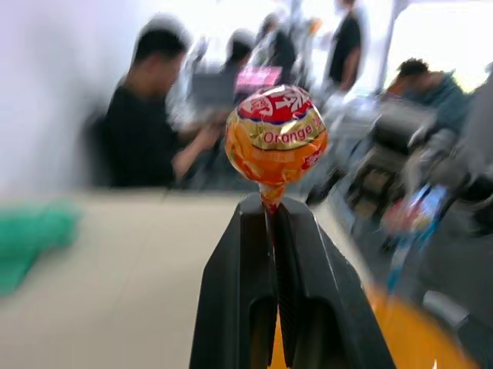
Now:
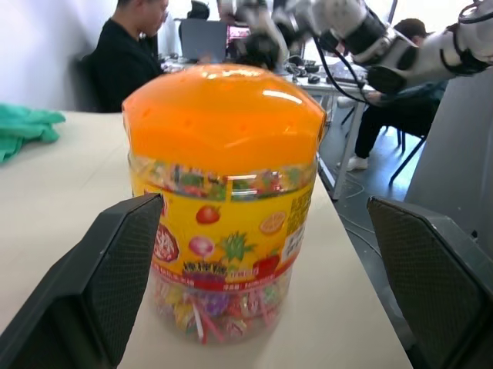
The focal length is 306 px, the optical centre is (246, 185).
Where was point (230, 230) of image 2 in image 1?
out of view
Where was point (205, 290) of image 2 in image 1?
out of view
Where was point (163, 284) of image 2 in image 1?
out of view
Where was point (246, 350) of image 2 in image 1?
out of view
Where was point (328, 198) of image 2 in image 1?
hidden
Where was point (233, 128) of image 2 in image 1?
out of view
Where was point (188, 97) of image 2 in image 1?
out of view
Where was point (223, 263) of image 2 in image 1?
out of view
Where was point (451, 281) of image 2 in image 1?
on the gripper
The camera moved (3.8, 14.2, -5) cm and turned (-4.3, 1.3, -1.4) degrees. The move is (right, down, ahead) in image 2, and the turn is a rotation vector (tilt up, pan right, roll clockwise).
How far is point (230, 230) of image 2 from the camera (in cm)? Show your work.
Same point in image 1: out of view, so can't triangulate
Depth by eye ≈ 17.6 cm
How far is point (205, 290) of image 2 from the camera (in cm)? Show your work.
Same point in image 1: out of view, so can't triangulate
Depth by eye ≈ 20.5 cm
